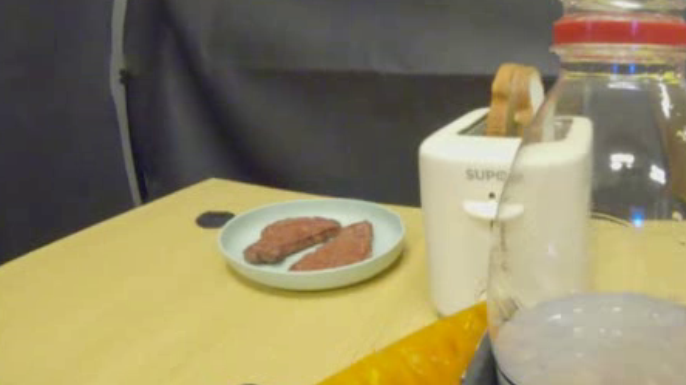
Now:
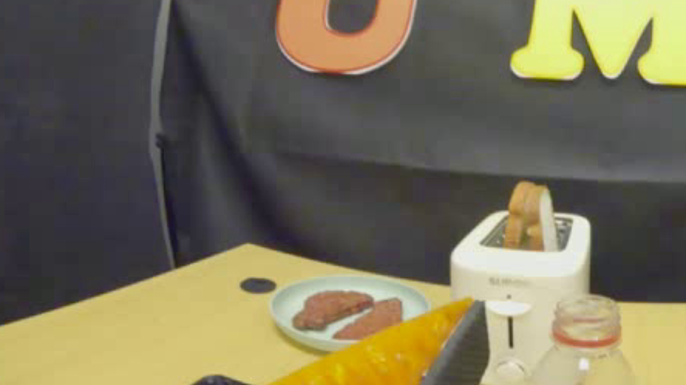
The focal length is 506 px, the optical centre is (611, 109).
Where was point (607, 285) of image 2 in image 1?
[614, 202]
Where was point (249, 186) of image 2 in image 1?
[212, 109]
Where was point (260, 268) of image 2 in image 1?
[219, 200]
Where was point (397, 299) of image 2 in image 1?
[367, 222]
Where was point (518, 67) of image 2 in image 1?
out of view
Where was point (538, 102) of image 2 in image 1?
out of view
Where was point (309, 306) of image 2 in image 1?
[266, 236]
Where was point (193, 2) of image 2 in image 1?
out of view
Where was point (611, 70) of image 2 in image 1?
out of view
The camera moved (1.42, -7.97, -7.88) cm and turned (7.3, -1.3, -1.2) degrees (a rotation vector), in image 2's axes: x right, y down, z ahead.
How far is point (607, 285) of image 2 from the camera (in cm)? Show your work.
Same point in image 1: (614, 202)
Lens distortion: too large to triangulate
Depth ≈ 74.2 cm
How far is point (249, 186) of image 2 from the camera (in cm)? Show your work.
Same point in image 1: (212, 109)
Lens distortion: too large to triangulate
Depth ≈ 74.3 cm
